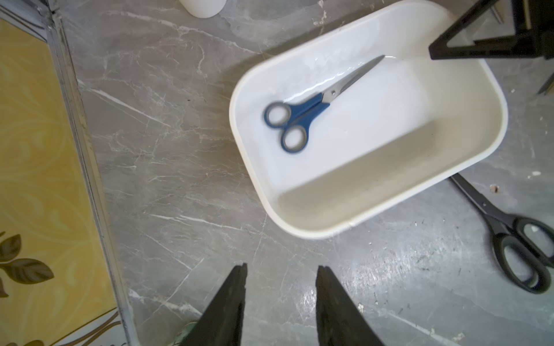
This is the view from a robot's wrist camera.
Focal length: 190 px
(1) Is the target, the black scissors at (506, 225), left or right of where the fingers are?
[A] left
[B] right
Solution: [B] right
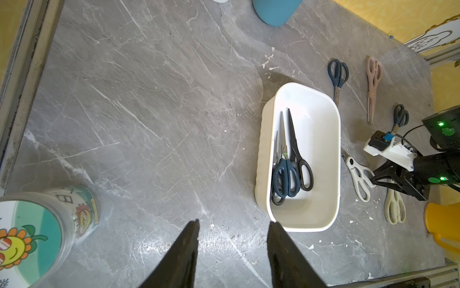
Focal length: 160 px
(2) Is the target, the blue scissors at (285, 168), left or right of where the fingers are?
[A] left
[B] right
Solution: [B] right
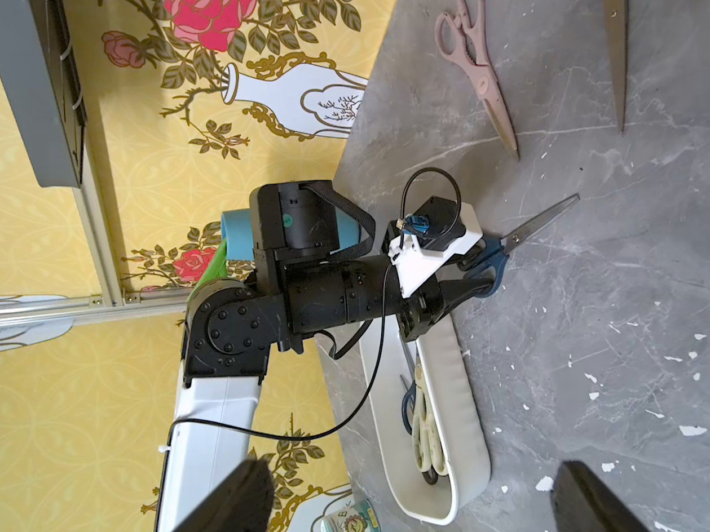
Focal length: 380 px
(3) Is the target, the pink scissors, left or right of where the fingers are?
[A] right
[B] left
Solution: [A] right
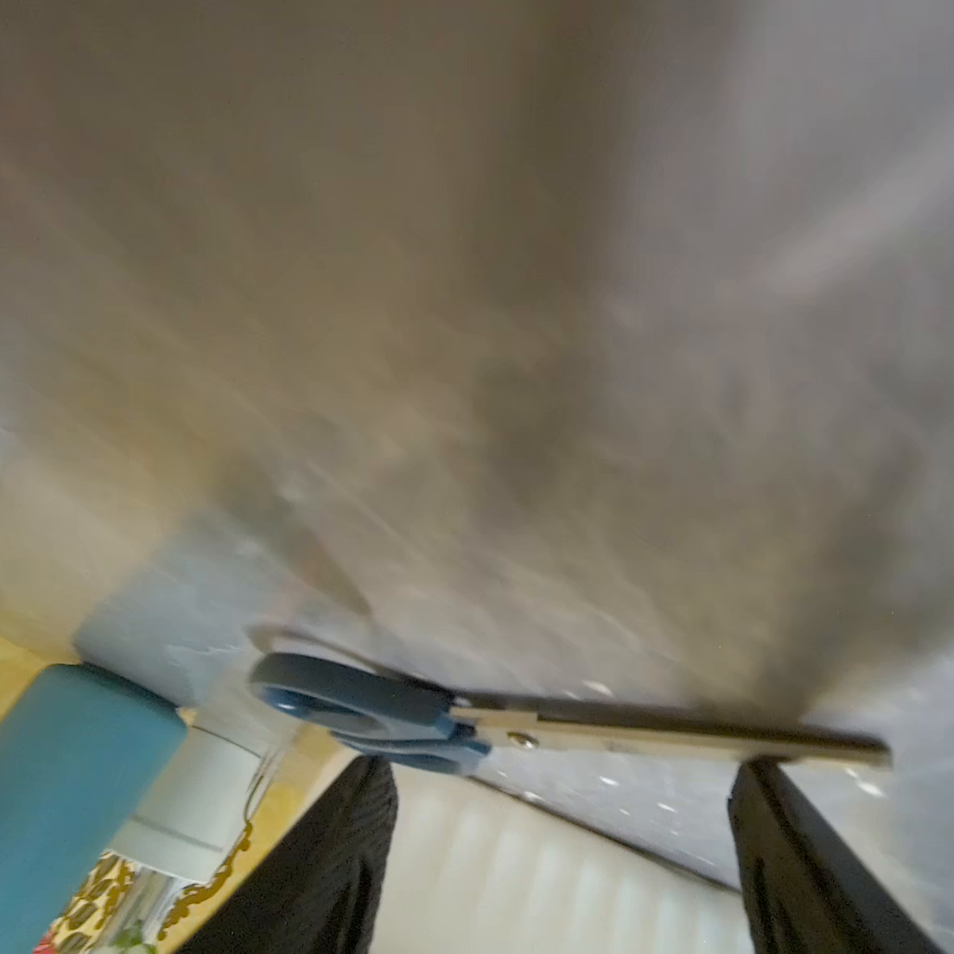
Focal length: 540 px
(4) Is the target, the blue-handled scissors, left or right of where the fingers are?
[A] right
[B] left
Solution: [B] left
